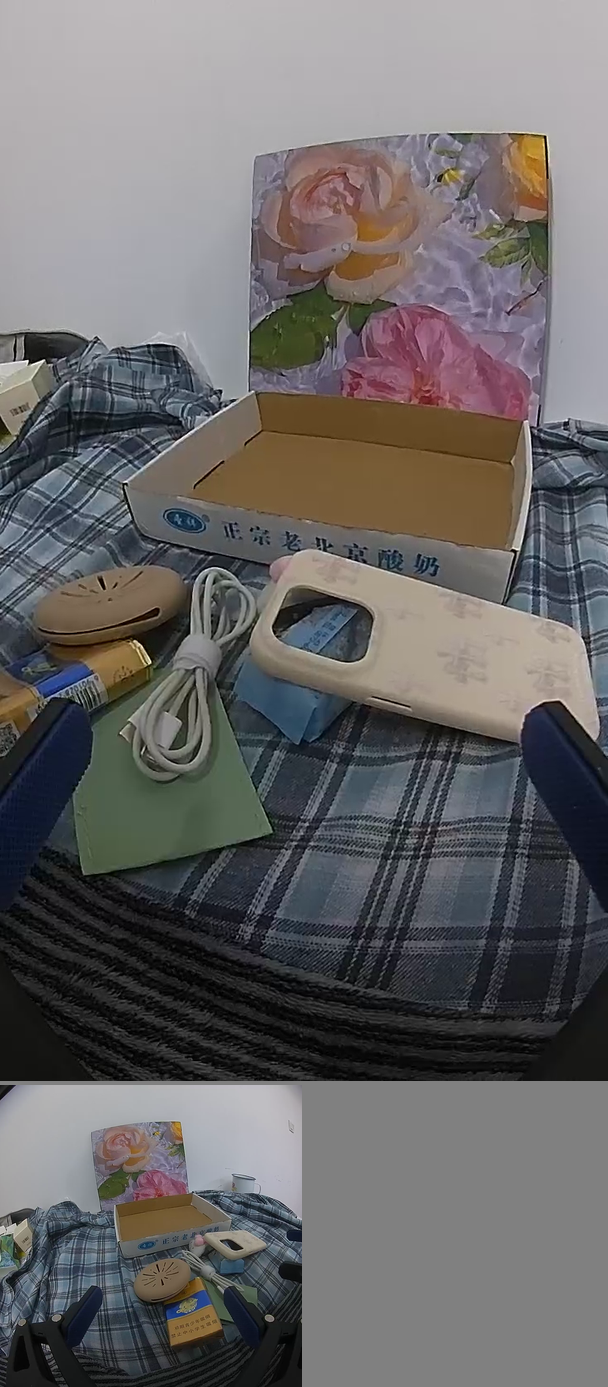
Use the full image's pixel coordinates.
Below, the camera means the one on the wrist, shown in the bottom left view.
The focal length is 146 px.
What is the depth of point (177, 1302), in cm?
15.9
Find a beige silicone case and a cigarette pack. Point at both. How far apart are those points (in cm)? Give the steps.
Beige silicone case: at (162, 1279), depth ≈ 18.1 cm
Cigarette pack: at (193, 1318), depth ≈ 13.0 cm
Difference across the image ≈ 4.3 cm
Depth difference = 18.1 - 13.0 = 5.1 cm
Distance = √(difference across the image² + depth difference²) = √(4.3² + 5.1²) = 6.7 cm
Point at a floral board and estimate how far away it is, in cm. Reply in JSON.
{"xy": [140, 1161], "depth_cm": 39.2}
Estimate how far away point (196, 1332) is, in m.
0.115
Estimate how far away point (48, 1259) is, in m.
0.238
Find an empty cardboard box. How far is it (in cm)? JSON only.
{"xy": [171, 1222], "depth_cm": 35.5}
